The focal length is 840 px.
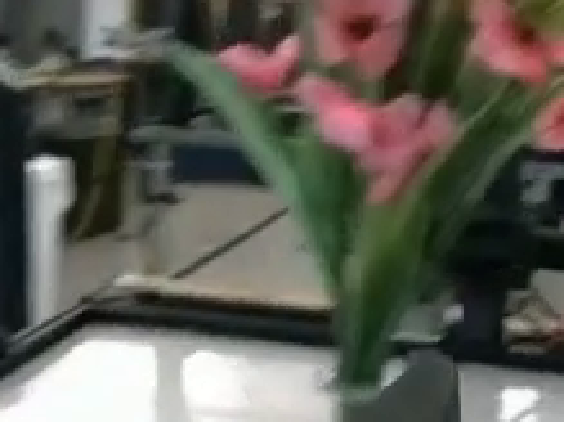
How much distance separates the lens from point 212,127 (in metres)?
1.243

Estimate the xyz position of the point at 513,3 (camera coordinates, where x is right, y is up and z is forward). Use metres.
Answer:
(0.064, 0.057, 0.225)

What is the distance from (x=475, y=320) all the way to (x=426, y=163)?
53.7 centimetres

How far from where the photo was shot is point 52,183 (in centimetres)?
325.4

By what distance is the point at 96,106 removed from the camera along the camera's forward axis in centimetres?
522.0

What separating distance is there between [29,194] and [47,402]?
199.4cm

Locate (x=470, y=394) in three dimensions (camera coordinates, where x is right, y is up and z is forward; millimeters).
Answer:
(160, -157, 692)

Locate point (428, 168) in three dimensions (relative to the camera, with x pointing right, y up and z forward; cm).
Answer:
(4.6, 1.3, 25.8)

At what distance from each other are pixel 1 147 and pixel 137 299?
173.9 centimetres

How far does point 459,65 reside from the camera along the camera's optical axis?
25.2 centimetres

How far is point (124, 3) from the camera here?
5.176 meters

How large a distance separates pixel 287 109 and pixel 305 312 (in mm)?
580

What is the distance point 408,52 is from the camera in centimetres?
25.5

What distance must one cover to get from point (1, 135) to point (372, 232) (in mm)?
2354

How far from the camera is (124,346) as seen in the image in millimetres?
787

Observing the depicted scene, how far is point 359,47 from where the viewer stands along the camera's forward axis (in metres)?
0.252

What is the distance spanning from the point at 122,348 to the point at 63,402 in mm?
120

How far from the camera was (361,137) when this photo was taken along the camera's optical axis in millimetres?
249
